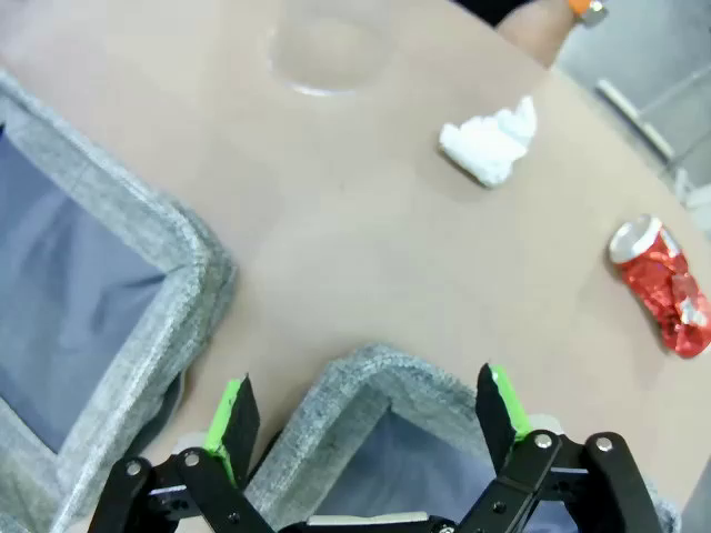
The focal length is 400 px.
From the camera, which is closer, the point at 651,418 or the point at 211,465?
the point at 211,465

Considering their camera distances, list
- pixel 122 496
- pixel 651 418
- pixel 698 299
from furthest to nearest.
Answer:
pixel 651 418, pixel 698 299, pixel 122 496

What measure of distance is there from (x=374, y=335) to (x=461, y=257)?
78 millimetres

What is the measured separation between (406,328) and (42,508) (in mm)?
276

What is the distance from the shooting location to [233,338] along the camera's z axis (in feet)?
0.777

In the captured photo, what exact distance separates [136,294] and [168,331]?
8.6 centimetres

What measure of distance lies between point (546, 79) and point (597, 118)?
59 mm

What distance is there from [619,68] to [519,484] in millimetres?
1821

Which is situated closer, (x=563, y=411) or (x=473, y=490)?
(x=473, y=490)

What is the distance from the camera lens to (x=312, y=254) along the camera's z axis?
25.0 cm

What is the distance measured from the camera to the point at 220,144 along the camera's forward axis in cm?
25.1

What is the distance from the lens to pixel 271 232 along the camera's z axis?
24.8cm

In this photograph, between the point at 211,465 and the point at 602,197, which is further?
the point at 602,197

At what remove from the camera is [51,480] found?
195mm

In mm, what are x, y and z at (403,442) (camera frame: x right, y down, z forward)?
(31, 102, 235)

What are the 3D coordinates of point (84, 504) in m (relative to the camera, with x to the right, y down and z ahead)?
(-0.135, 0.115, 0.148)

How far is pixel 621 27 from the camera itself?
1083 millimetres

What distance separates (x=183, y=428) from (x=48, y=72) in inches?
12.03

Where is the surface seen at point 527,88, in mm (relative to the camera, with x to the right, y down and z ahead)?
(144, -155, 291)

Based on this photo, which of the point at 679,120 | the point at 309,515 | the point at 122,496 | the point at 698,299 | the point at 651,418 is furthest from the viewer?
the point at 679,120

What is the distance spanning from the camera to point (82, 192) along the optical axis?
0.227 m

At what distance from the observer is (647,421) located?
270 mm

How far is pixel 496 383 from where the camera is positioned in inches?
4.53
